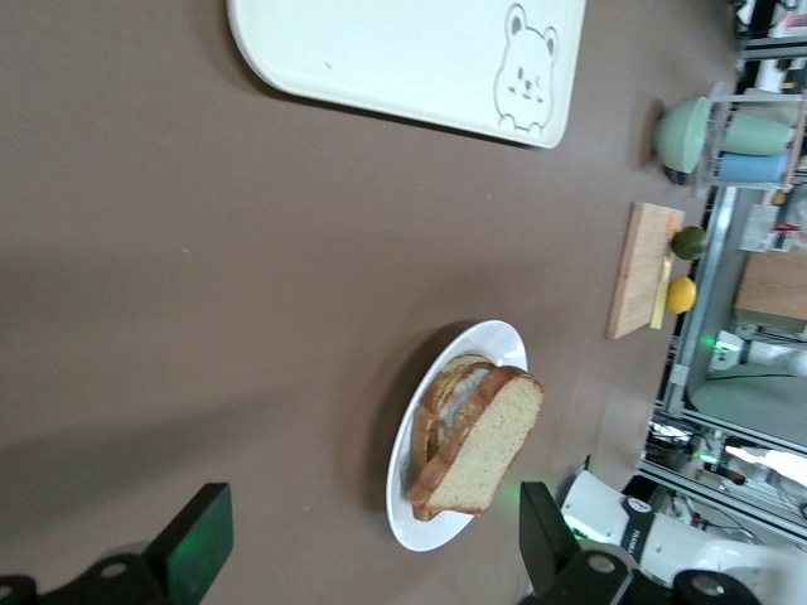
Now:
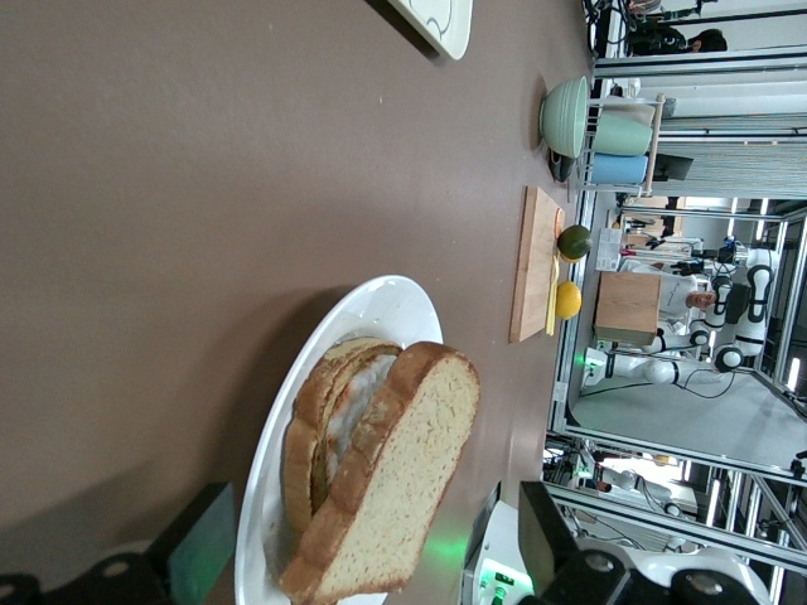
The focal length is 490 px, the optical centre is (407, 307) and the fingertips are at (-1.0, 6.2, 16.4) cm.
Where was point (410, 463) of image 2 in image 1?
[487, 440]
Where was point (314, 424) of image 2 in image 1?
[432, 410]
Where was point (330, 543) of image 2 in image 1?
[436, 479]
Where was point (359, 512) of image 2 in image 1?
[453, 464]
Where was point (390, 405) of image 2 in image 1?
[476, 406]
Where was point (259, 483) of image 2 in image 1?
[401, 441]
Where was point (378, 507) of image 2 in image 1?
[465, 463]
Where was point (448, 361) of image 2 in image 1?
[516, 380]
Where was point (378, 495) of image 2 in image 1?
[466, 456]
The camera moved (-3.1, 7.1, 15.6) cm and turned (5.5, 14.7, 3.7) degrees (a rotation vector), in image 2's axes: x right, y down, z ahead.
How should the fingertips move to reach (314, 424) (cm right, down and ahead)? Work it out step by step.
Match in image 1: (432, 410)
Lens distortion: small
Without the rotation = (432, 410) rotated by (-5.5, -14.7, -3.7) degrees = (312, 465)
Shift in y = 465 − 424 = 41 px
Pixels from centre = 465 − 307 = 158 px
Depth = (focal length × move down − pixels from centre × move ahead) / shift = (490 × 7.1 − 158 × 15.6) / 41 = (3479 − 2464.8) / 41 = 1014.2 / 41 = 24.7 cm
Right of the camera = (x − centre x) × depth / focal length = (314 − 407) × 24.7 / 490 = -4.7 cm
Down from the camera = (y − centre y) × depth / focal length = (424 − 307) × 24.7 / 490 = 5.9 cm
From the fingertips = (right, down, depth) − fingertips = (-4.7, 5.9, 24.7) − (-1.0, 6.2, 16.4) = (-3.7, -0.3, 8.3) cm
Between the fingers? no
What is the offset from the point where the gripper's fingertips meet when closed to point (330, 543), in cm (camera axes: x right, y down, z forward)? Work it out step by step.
Match in image 1: (436, 479)
Lens distortion: small
Without the rotation = (436, 479) rotated by (-5.5, -14.7, -3.7) degrees = (321, 539)
Shift in x = 321 − 330 = -9 px, too small to triangulate
Depth by eye ≈ 22.2 cm
Right of the camera = (x − centre x) × depth / focal length = (330 − 407) × 22.2 / 490 = -3.5 cm
Down from the camera = (y − centre y) × depth / focal length = (543 − 307) × 22.2 / 490 = 10.7 cm
From the fingertips = (right, down, depth) − fingertips = (-3.5, 10.7, 22.2) − (-1.0, 6.2, 16.4) = (-2.5, 4.5, 5.8) cm
Between the fingers? no
